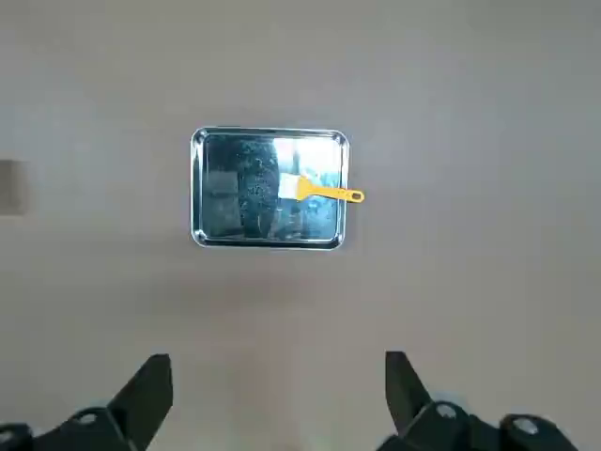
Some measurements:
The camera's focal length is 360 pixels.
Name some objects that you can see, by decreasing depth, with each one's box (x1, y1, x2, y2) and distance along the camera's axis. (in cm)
yellow brush: [279, 173, 364, 203]; 63.3 cm
silver metal tray: [191, 127, 349, 250]; 63.1 cm

